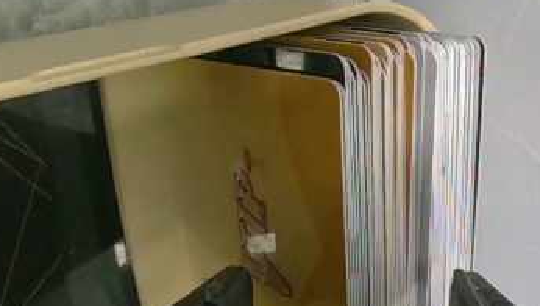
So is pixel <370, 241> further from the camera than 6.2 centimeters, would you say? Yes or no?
Yes
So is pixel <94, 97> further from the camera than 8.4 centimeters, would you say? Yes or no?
Yes
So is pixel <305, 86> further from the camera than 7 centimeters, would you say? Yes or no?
Yes
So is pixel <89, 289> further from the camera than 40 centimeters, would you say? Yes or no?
No
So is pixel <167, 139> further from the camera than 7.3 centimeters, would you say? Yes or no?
Yes
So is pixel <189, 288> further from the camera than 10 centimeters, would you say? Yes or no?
Yes
